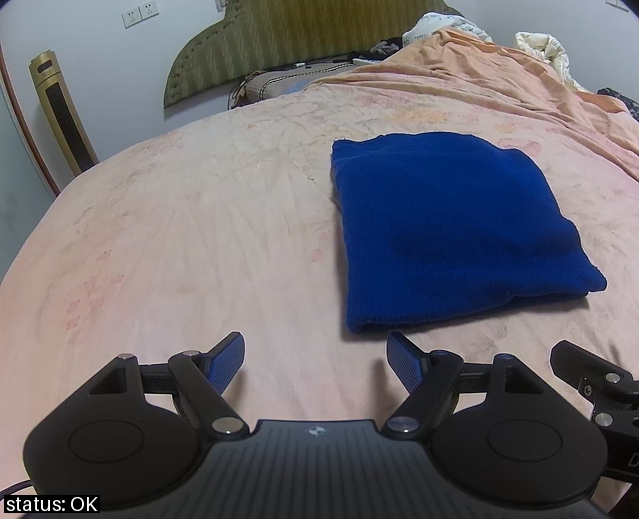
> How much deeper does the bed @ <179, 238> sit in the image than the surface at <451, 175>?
approx. 4.8 cm
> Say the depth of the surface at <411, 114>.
approx. 43.9 cm
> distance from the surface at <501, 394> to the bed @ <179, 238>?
approx. 31.3 cm
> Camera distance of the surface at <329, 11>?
approx. 113.2 cm
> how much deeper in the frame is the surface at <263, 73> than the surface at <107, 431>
approx. 113.1 cm
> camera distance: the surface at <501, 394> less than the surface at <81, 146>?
yes
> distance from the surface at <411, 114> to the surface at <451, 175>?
approx. 25.4 cm
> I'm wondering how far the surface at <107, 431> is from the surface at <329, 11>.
approx. 173.7 cm
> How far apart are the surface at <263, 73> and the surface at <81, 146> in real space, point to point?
approx. 89.0 cm
